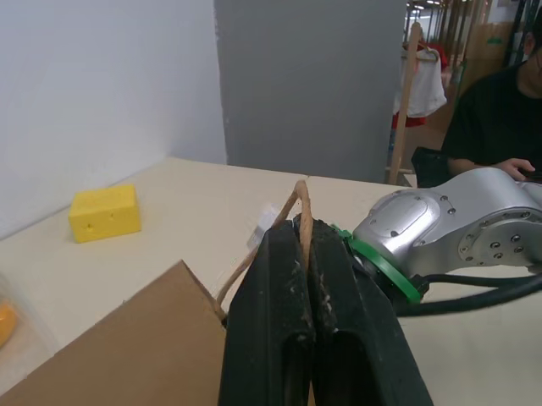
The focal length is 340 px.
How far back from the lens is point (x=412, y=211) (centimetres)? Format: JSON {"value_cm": 22}
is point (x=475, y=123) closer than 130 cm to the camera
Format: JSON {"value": true}
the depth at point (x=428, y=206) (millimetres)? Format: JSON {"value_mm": 223}
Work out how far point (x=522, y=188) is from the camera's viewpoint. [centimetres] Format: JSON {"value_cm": 23}
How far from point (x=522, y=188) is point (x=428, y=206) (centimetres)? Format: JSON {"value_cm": 7}
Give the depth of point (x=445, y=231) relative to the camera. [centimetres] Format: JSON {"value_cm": 21}
